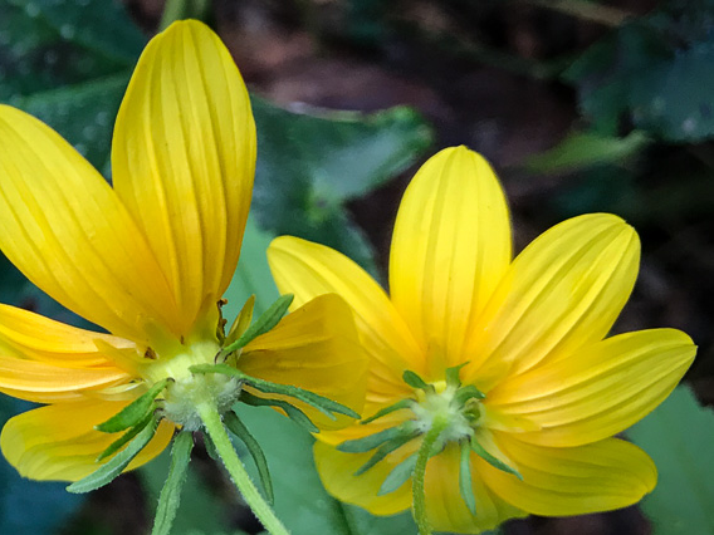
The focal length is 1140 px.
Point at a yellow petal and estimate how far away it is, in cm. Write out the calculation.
Pixel: (187, 158)
Opposite edges: (180, 23), (187, 329)
Apparent span = sqrt((187 - 180)**2 + (329 - 23)**2) = 306 px
Physical span ~ 2.3 cm
Depth = focal length * physical span / apparent span = 1140 * 2.3 / 306 = 8.6 cm
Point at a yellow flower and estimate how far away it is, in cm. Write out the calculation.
Pixel: (126, 266)
Opposite edges: (39, 477), (216, 37)
Apparent span = sqrt((216 - 39)**2 + (477 - 37)**2) = 474 px
Physical span ~ 3.6 cm
Depth = focal length * physical span / apparent span = 1140 * 3.6 / 474 = 8.7 cm
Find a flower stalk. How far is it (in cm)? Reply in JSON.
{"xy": [426, 526], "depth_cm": 8.7}
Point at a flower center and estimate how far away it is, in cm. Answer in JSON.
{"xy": [191, 383], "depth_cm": 8.9}
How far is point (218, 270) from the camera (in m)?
0.089
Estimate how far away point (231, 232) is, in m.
0.088
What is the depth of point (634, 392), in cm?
9.2
